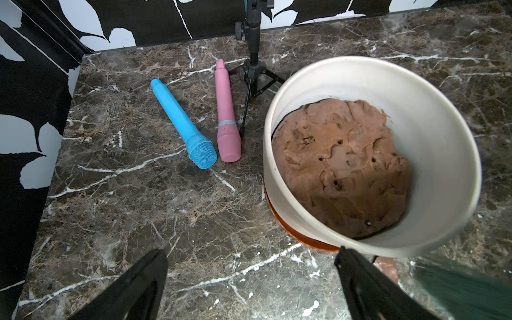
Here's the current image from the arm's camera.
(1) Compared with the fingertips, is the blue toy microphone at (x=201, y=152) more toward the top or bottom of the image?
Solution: The blue toy microphone at (x=201, y=152) is nearer the top of the image than the fingertips.
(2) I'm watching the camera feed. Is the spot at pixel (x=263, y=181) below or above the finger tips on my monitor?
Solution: In the photo, the spot at pixel (x=263, y=181) is above the finger tips.
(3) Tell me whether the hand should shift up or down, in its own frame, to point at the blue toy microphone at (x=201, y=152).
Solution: In the gripper's frame, pointing straight at the blue toy microphone at (x=201, y=152) requires the gripper to move down.
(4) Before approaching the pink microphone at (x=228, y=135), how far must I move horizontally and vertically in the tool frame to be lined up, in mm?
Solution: The sideways and vertical offset from the gripper's axis to the pink microphone at (x=228, y=135) is 42 mm to the left and 29 mm down.
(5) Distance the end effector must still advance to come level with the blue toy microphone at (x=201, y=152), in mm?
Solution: The approach depth from the fingertips to the blue toy microphone at (x=201, y=152) is about 227 mm.
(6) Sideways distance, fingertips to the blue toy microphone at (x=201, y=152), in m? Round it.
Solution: The horizontal offset in the image from the tool tip to the blue toy microphone at (x=201, y=152) is 0.09 m to the left.
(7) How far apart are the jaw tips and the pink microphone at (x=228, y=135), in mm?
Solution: The pink microphone at (x=228, y=135) sits 250 mm from the gripper's fingertips.
